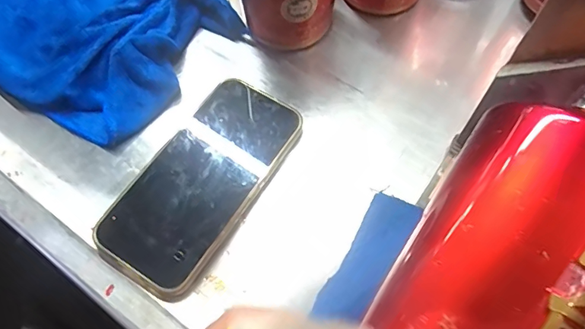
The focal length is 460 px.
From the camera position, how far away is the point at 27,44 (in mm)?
377

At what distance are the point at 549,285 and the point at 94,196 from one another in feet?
0.956

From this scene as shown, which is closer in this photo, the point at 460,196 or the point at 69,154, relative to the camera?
the point at 460,196

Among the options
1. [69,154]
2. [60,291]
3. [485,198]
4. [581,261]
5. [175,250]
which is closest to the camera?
[581,261]

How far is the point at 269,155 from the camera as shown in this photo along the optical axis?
1.100 feet

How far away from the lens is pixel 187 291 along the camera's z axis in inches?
11.77

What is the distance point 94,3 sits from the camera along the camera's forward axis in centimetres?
37.3

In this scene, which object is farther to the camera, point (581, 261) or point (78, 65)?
point (78, 65)

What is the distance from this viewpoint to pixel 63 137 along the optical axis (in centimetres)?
35.8

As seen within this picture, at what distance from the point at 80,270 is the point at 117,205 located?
0.048 meters

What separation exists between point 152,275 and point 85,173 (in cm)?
10.6

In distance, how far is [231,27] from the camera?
384 mm

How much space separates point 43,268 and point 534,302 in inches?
47.44

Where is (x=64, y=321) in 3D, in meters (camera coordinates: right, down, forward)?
(-0.555, 0.383, 1.119)

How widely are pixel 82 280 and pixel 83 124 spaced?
12.2 centimetres

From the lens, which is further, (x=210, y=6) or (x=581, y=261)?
(x=210, y=6)

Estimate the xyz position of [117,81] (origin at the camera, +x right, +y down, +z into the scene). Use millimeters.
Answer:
(-136, -64, 355)

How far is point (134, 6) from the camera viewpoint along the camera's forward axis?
381 millimetres

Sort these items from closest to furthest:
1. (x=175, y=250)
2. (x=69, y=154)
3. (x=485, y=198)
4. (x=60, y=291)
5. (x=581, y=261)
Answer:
(x=581, y=261)
(x=485, y=198)
(x=175, y=250)
(x=69, y=154)
(x=60, y=291)

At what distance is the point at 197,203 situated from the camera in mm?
316

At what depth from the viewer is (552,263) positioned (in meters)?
0.180

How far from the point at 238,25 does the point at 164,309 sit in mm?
231

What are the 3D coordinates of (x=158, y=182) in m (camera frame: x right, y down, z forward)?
(-0.094, 0.012, 0.323)
